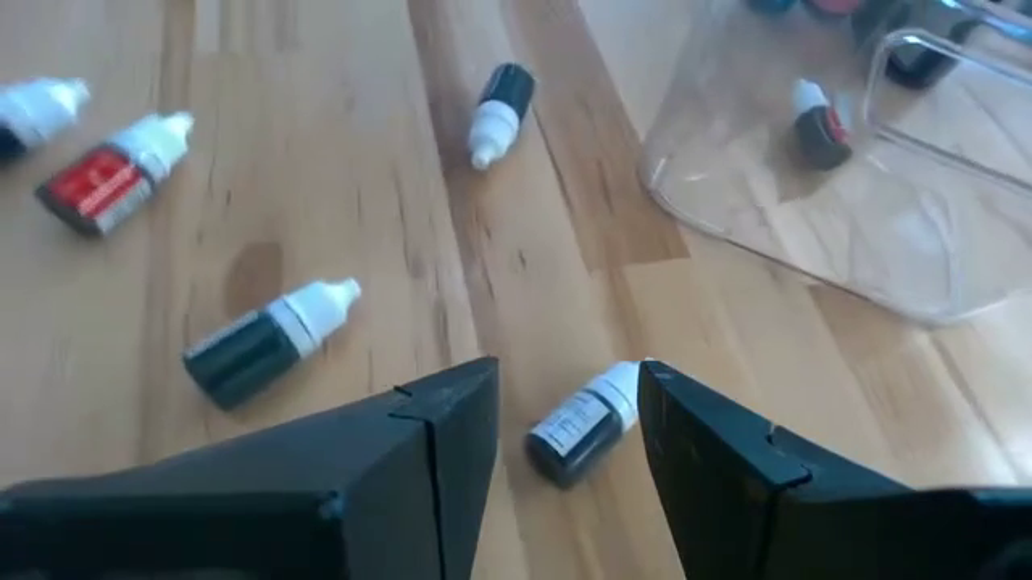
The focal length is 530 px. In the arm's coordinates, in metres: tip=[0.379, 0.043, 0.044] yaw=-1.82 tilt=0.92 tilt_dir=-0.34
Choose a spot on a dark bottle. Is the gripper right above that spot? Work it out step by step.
Dark bottle: at (571, 440)
Spot straight below the gripper: (547, 432)
Gap right in the picture ≈ 0.006 m
Gap up in the picture ≈ -0.002 m
Picture right, in the arm's axes = (cos(yaw), sin(yaw)) = (cos(-1.82), sin(-1.82)) = (-0.247, -0.969)
Picture up, in the arm's axes = (-sin(yaw), cos(yaw)) = (0.969, -0.247)
Move = gap right × picture right + gap up × picture up = 0.006 × (-0.247, -0.969) + (-0.002) × (0.969, -0.247) = (-0.003, -0.005) m
New position = tip + move = (0.379, 0.043) + (-0.003, -0.005) = (0.376, 0.038) m
Distance to move = √((-0.003)² + (-0.005)²) = 0.006 m
Lined up (within 0.02 m)? 0.006 < 0.02, so yes
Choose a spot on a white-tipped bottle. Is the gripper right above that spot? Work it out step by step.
White-tipped bottle: at (41, 103)
Spot straight below the gripper: (547, 432)
Gap right in the picture ≈ -0.163 m
Gap up in the picture ≈ 0.095 m
Picture right, in the arm's axes = (cos(yaw), sin(yaw)) = (cos(-1.82), sin(-1.82)) = (-0.247, -0.969)
Picture up, in the arm's axes = (-sin(yaw), cos(yaw)) = (0.969, -0.247)
Move = gap right × picture right + gap up × picture up = -0.163 × (-0.247, -0.969) + 0.095 × (0.969, -0.247) = (0.132, 0.134) m
New position = tip + move = (0.379, 0.043) + (0.132, 0.134) = (0.511, 0.177) m
Distance to move = √(0.132² + 0.134²) = 0.188 m
Lined up (within 0.02 m)? 0.188 ≥ 0.02, so no
